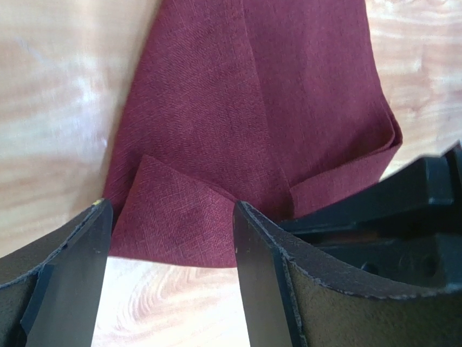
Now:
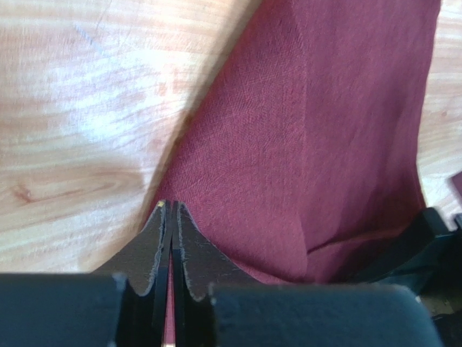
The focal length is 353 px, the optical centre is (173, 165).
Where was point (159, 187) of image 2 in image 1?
[108, 175]
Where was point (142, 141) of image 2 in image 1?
[86, 132]
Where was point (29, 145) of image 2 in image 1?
out of view
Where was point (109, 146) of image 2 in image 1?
[56, 137]
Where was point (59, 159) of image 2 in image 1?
[11, 149]
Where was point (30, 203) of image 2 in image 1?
out of view
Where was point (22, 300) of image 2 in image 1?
on the gripper
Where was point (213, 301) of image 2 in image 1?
on the gripper
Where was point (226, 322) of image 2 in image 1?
on the gripper
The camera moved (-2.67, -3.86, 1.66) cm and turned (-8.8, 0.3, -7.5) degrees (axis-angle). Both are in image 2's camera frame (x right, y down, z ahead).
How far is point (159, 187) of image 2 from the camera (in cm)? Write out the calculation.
Same point in image 1: (108, 175)
Lens distortion: small
With the camera's turn undone = (108, 175) rotated by (8.8, -0.3, 7.5) degrees = (108, 112)
Shift in y = 112 - 187 = -75 px
Pixels from centre = 112 - 165 = -53 px
Depth = (focal length * move down - pixels from centre * move ahead) / shift = (353 * (-3.86) - (-53) * 1.66) / (-75) = (-1362.58 - (-87.98)) / (-75) = -1274.6 / (-75) = 17.0 cm
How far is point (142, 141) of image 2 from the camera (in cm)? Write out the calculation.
Same point in image 1: (86, 132)
Lens distortion: small
With the camera's turn undone = (86, 132) rotated by (8.8, -0.3, 7.5) degrees = (90, 64)
Shift in y = 64 - 141 = -77 px
Pixels from centre = 64 - 165 = -101 px
Depth = (focal length * move down - pixels from centre * move ahead) / shift = (353 * (-3.86) - (-101) * 1.66) / (-77) = (-1362.58 - (-167.66)) / (-77) = -1194.92 / (-77) = 15.5 cm
